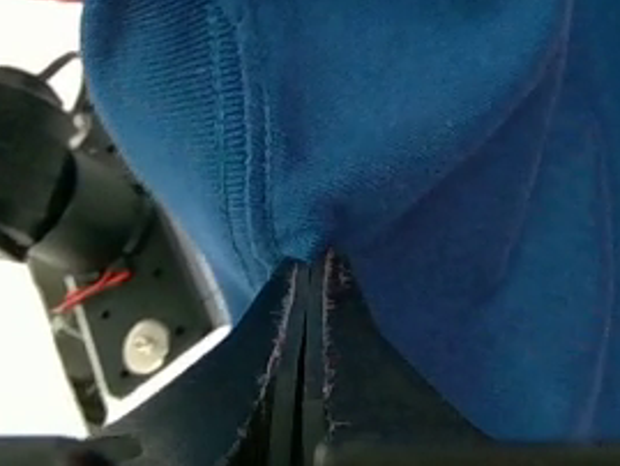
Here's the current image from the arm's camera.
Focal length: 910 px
**Question:** What's the depth of the spot at pixel (x=397, y=197) in this frame (cm)?
**Answer:** 14.2

**Question:** Estimate the real-world distance between the spot at pixel (x=280, y=65) and the spot at pixel (x=44, y=146). [cm]
**Answer:** 33.5

**Question:** Let me check the distance from the spot at pixel (x=397, y=197) to the spot at pixel (x=233, y=393). [cm]
**Answer:** 5.9

**Question:** Between the spot at pixel (x=388, y=183) and the spot at pixel (x=233, y=393), what's closest to the camera?
**Answer:** spot at pixel (x=233, y=393)

**Question:** Tell me how far into the scene the spot at pixel (x=44, y=146) sits, measured from the camera. [cm]
**Answer:** 44.3

**Question:** Determine whether the spot at pixel (x=280, y=65) is positioned farther from the camera than the spot at pixel (x=137, y=252).
**Answer:** no

